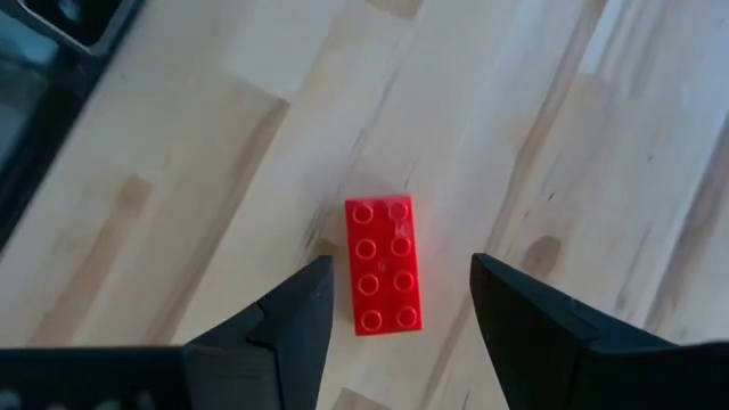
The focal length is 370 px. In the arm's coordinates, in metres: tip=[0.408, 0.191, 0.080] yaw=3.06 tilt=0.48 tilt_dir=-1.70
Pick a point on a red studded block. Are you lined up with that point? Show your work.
Red studded block: pixel (381, 221)
Spot straight below the gripper: (390, 263)
Offset right in the image ~ -0.005 m
Offset up in the image ~ 0.020 m
Image right, in the arm's axes = (cos(yaw), sin(yaw)) = (cos(3.06), sin(3.06)) = (-0.997, 0.082)
Image up, in the arm's axes = (-sin(yaw), cos(yaw)) = (-0.082, -0.997)
Move = offset right * image right + offset up * image up = -0.005 * (-0.997, 0.082) + 0.020 * (-0.082, -0.997) = (0.003, -0.020) m
Goal = tip + move = (0.408, 0.191) + (0.003, -0.020) = (0.411, 0.171) m
Distance to move = sqrt(0.003**2 + (-0.020)**2) = 0.02022 m
Lined up (within 0.02 m)? 0.02022 >= 0.02, so no
